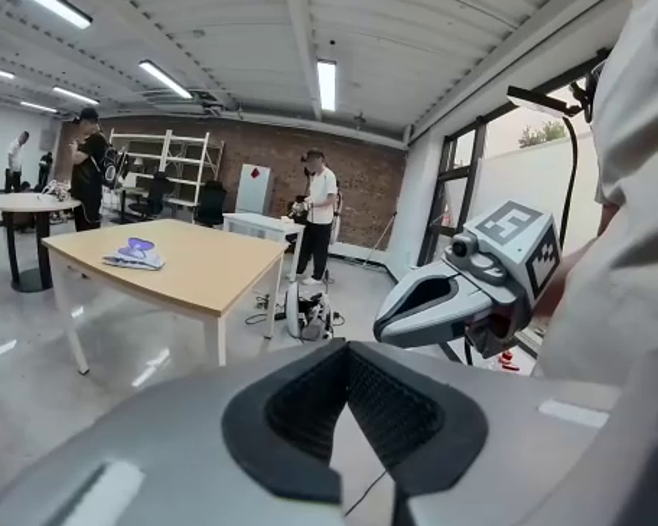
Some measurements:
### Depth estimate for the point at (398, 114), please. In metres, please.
3.24

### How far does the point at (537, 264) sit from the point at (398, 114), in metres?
4.22

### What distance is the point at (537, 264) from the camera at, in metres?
0.14

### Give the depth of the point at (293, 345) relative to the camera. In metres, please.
1.75

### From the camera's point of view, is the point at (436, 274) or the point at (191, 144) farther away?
point at (191, 144)

